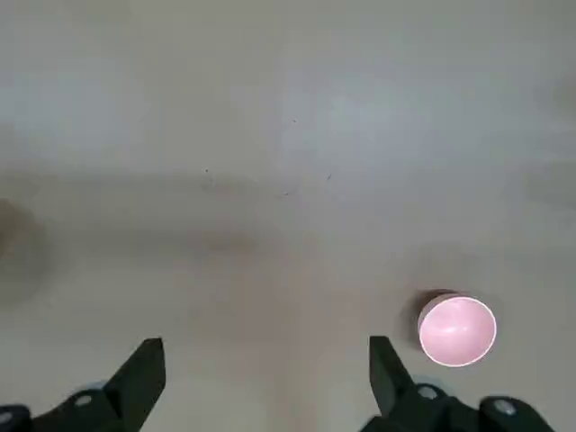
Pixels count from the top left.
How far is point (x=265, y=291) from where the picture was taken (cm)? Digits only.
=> 58.5
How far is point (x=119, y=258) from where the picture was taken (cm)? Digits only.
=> 57.4
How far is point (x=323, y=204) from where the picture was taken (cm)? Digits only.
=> 55.7
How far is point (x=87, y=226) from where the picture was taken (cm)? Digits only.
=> 56.3
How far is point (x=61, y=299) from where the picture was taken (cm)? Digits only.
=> 58.7
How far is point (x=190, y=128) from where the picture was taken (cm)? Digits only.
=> 53.3
